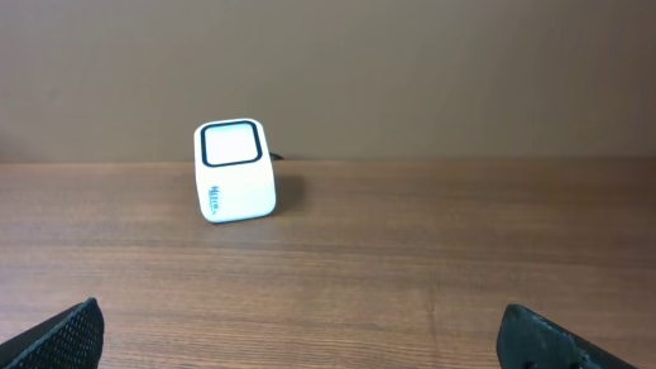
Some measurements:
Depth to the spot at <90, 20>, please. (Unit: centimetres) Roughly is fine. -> approximately 55 cm
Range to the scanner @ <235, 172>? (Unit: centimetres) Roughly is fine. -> approximately 47 cm
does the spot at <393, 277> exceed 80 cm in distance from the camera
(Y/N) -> N
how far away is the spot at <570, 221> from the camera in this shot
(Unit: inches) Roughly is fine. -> approximately 19 in
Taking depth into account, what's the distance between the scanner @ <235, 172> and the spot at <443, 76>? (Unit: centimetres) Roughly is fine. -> approximately 31 cm
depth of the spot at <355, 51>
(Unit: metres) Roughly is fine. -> approximately 0.56 m
